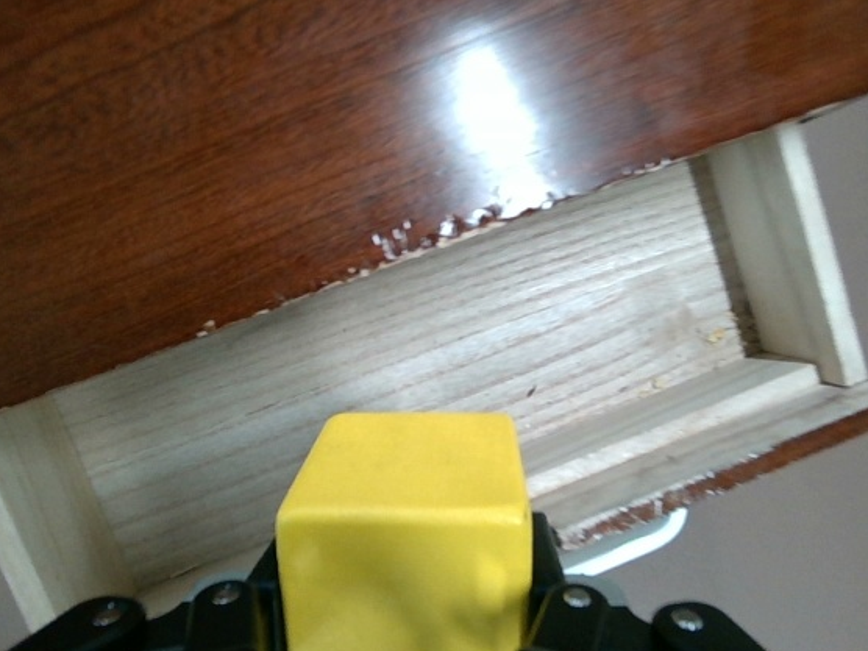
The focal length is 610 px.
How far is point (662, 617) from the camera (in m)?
0.109
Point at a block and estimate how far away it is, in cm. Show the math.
Location: (403, 517)
Endpoints: (278, 555), (530, 555)
Apparent size = 530 - 278 = 252 px
Actual size: about 4.9 cm
Distance = focal length * actual size / apparent size = 610 * 4.9 / 252 = 11.9 cm
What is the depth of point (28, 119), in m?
0.161
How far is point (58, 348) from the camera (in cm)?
16.6
